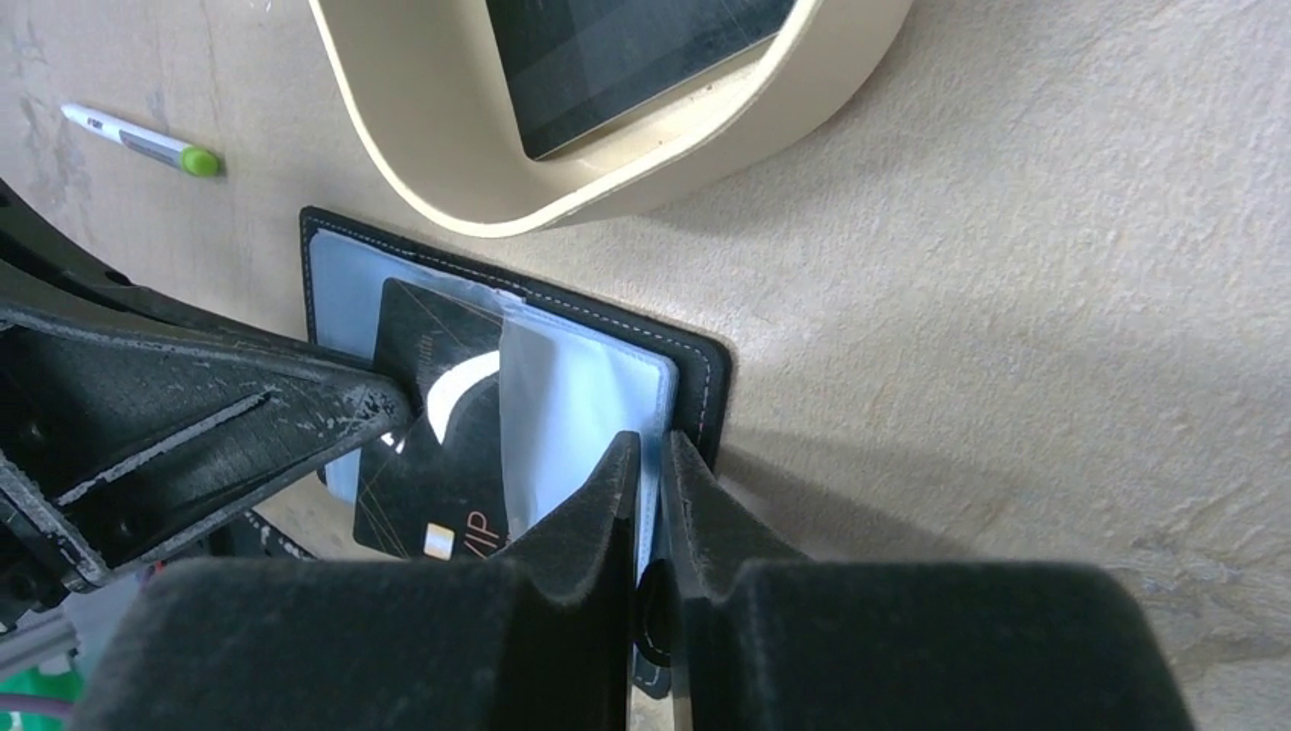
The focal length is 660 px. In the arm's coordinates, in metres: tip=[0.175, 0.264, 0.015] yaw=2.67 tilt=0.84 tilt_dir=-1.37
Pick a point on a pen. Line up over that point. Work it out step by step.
Pen: at (191, 159)
Spot straight below the gripper: (670, 433)
Gap right in the image ≈ -0.199 m
Gap up in the image ≈ 0.067 m
Image right, in the arm's axes = (cos(yaw), sin(yaw)) = (cos(2.67), sin(2.67)) = (-0.891, 0.454)
Image up, in the arm's axes = (-sin(yaw), cos(yaw)) = (-0.454, -0.891)
Move = gap right × image right + gap up × image up = -0.199 × (-0.891, 0.454) + 0.067 × (-0.454, -0.891) = (0.147, -0.150) m
New position = tip + move = (0.175, 0.264) + (0.147, -0.150) = (0.322, 0.114) m
Length of the move = √(0.147² + (-0.150)²) = 0.210 m
Lined up already (within 0.02 m)? 0.210 ≥ 0.02, so no
